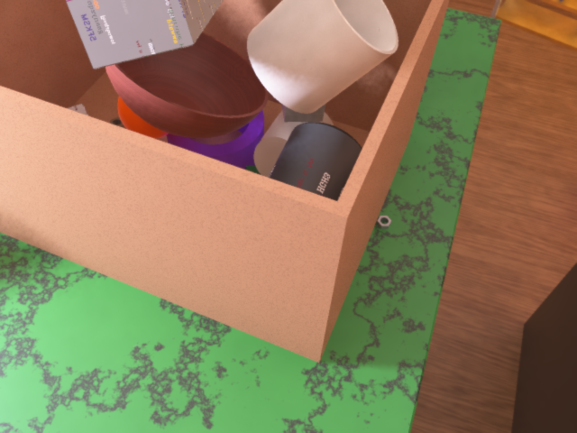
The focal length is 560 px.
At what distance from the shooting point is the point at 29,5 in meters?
0.56

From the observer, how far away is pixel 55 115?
0.36 metres

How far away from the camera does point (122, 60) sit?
1.200ft

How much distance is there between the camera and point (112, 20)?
1.159 ft

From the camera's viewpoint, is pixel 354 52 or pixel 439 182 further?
pixel 439 182

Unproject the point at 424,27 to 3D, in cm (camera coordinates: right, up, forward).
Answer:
(10.5, 14.6, 43.0)

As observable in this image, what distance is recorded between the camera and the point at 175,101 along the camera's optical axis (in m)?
0.54

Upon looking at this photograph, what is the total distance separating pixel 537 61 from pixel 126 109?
1.89 m

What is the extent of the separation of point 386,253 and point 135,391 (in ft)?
0.89

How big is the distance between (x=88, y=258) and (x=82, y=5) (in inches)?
10.03

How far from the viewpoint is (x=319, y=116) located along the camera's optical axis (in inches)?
22.08

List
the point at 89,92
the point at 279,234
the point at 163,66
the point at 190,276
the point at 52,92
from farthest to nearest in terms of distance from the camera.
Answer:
1. the point at 89,92
2. the point at 52,92
3. the point at 163,66
4. the point at 190,276
5. the point at 279,234

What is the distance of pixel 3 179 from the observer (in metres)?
0.47

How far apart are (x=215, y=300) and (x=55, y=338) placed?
15.4cm

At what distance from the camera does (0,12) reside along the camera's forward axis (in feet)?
1.74

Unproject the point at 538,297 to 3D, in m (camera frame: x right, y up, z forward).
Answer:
(0.654, -0.211, 1.457)
